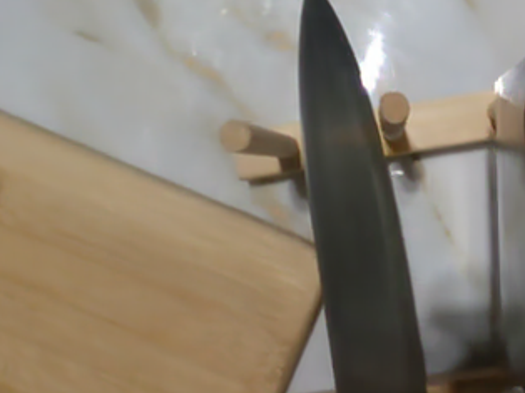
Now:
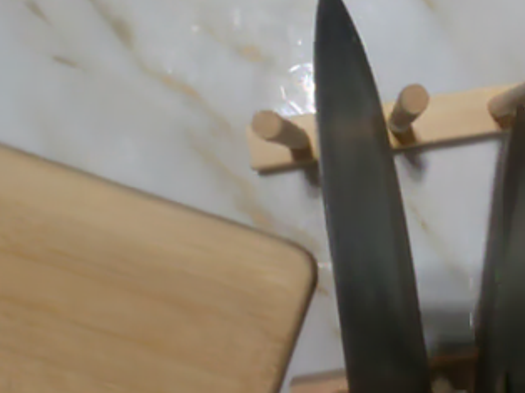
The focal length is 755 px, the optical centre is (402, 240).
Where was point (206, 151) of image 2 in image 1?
hidden
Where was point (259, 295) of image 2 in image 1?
[270, 293]
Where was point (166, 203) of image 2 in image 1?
[180, 190]
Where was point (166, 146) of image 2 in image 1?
[185, 131]
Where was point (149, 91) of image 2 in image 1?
[171, 73]
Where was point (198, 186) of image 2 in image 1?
[215, 175]
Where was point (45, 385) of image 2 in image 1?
[42, 372]
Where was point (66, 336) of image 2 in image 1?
[66, 322]
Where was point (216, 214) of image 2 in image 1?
[231, 206]
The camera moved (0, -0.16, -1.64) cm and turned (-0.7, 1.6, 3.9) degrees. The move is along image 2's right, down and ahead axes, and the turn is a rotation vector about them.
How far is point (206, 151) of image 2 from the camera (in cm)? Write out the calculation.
Same point in image 1: hidden, so can't triangulate
Depth by eye ≈ 32.5 cm
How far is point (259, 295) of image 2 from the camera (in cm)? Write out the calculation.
Same point in image 1: (270, 293)
Lens distortion: small
With the camera's turn undone = (270, 293) rotated by (0.7, -1.6, -3.9) degrees = (252, 294)
Shift in x = 252 - 259 = -7 px, too small to triangulate
Depth by eye ≈ 31.3 cm
